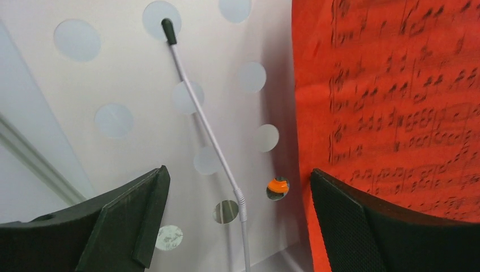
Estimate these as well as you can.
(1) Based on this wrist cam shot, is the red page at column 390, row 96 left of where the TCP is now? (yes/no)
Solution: no
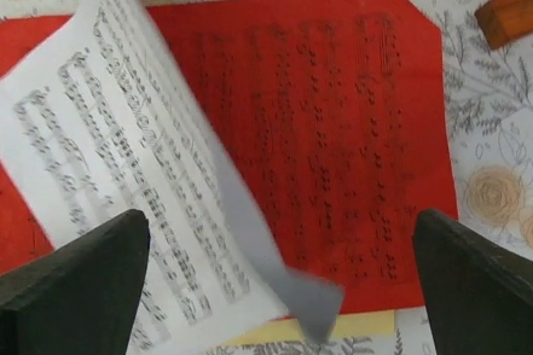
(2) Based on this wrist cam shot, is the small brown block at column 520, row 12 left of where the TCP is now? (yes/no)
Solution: no
